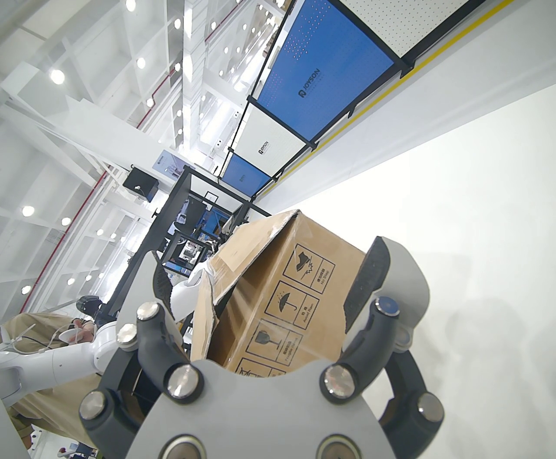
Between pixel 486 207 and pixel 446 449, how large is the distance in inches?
8.57

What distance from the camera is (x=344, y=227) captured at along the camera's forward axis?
0.409 meters

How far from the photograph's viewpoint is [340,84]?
2182 mm

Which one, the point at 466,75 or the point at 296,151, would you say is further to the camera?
the point at 296,151

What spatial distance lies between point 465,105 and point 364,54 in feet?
4.087

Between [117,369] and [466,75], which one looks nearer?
[117,369]

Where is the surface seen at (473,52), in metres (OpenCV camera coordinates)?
(1.257, -1.119, 1.135)

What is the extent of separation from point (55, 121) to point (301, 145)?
13.428 feet

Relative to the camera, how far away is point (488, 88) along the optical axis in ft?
3.147

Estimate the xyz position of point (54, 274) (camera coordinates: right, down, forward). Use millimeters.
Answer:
(-4723, 948, 4275)

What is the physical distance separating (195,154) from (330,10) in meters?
4.786

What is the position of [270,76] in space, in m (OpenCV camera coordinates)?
(-0.031, -1.823, 2.395)

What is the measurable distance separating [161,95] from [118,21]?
159.5cm

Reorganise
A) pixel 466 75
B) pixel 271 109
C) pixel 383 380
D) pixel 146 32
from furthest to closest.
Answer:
1. pixel 146 32
2. pixel 271 109
3. pixel 466 75
4. pixel 383 380

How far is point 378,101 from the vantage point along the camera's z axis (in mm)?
2042

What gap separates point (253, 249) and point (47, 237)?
608.6 cm

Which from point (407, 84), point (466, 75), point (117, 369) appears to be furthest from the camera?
point (407, 84)

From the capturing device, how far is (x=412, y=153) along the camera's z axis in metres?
0.331

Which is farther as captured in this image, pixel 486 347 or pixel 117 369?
pixel 486 347

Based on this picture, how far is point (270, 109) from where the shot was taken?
9.323 feet

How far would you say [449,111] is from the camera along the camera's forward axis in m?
1.143

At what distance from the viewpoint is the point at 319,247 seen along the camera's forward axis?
0.649 feet

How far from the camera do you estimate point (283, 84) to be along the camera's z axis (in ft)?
8.013
